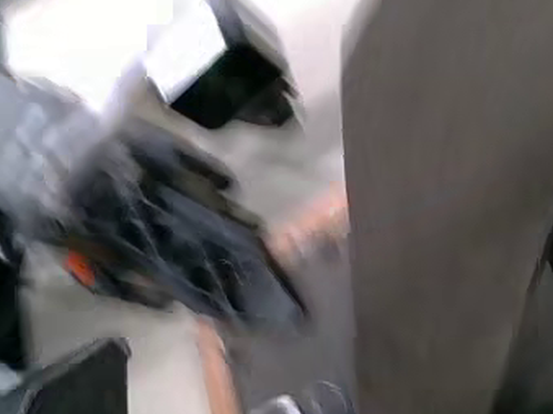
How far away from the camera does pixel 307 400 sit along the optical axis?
0.25 metres

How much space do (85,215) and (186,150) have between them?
4.5cm

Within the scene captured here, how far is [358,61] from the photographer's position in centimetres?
14.7

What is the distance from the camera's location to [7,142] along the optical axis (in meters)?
0.26

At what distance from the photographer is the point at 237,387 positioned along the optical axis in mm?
256

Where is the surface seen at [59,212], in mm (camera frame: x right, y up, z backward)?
(-79, -2, -234)

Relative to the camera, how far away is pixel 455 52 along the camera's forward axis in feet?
0.41

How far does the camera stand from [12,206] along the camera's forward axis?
249mm

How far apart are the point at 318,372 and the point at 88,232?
0.10 meters

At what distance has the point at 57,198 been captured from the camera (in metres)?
0.23

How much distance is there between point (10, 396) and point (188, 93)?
7.21 inches

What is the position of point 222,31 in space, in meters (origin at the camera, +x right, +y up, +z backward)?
(-0.020, 0.064, -0.241)

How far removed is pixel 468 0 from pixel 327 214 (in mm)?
197

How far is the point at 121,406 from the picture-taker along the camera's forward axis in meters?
0.10
